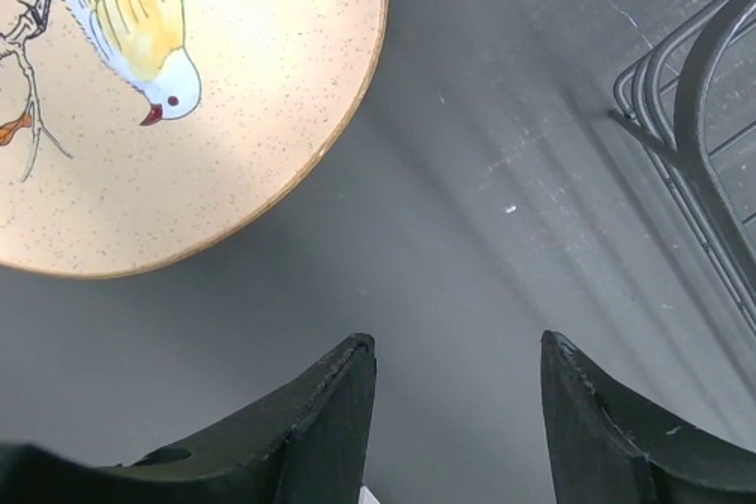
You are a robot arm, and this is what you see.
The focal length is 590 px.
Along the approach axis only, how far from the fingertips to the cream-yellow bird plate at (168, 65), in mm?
That'd be 96 millimetres.
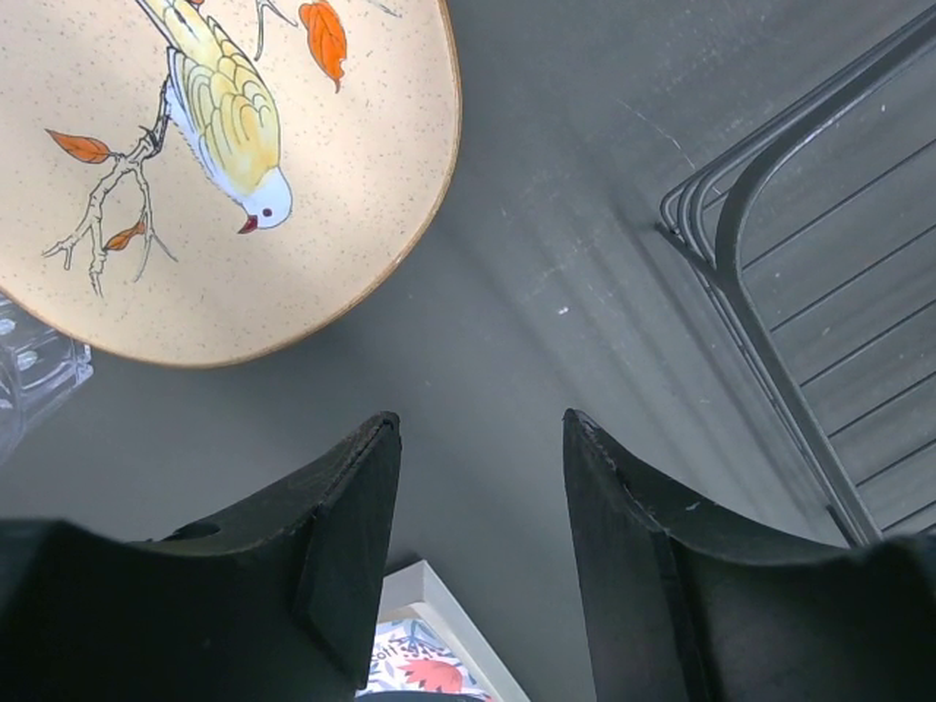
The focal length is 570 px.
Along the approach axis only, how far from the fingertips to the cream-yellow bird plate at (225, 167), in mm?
That'd be 109 millimetres.
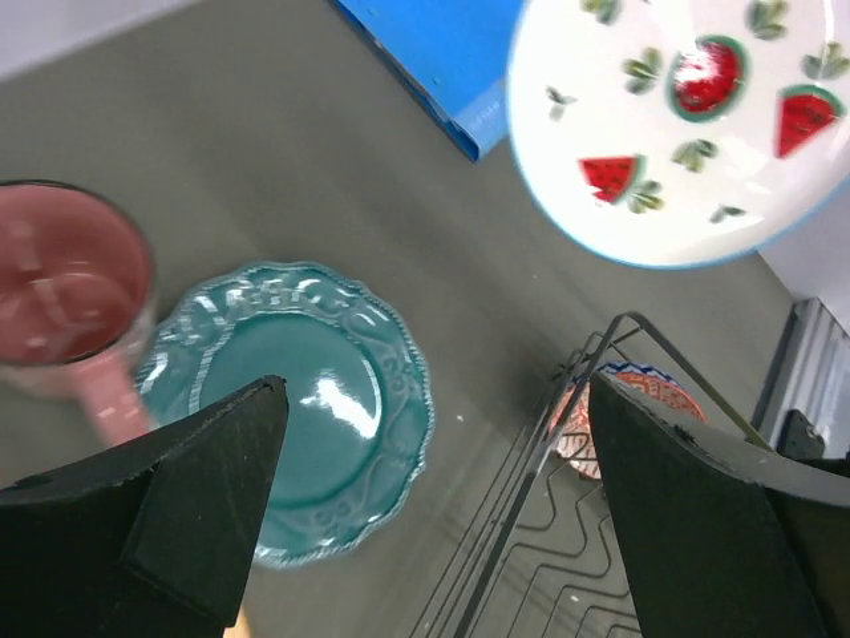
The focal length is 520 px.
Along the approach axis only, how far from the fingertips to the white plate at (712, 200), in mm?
That'd be 147 millimetres.
